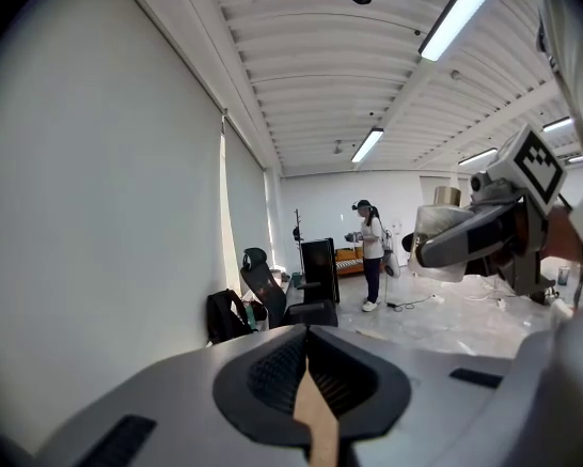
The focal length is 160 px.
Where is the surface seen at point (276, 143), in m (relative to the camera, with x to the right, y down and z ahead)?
(-0.329, -1.794, 3.038)

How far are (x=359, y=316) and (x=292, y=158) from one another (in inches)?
143.17

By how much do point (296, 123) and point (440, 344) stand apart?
3.580m

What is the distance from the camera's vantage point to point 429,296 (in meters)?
1.975

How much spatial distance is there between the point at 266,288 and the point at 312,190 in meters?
3.488

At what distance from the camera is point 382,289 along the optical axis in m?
2.723

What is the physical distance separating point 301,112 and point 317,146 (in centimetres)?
118.5

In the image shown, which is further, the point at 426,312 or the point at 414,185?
the point at 414,185

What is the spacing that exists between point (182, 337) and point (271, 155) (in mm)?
3266

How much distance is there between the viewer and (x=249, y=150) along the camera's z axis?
8.234 ft

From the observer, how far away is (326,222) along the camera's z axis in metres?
4.298

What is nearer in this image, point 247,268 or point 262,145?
point 247,268

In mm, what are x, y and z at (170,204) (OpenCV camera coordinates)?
(-730, -182, 862)

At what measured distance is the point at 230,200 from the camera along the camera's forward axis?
1.679m

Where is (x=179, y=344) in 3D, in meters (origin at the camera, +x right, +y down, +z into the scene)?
(-0.651, 0.613, 0.707)

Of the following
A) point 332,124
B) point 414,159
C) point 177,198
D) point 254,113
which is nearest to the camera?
point 177,198

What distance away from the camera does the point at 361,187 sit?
4.268 metres

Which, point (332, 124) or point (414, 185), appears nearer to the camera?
point (332, 124)

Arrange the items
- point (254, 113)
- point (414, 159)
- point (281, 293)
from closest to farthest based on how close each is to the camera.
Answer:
point (281, 293), point (254, 113), point (414, 159)

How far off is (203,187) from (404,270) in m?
4.454

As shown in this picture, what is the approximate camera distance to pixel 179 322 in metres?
0.772

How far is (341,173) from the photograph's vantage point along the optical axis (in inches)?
170.28

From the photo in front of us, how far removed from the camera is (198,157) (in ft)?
3.824
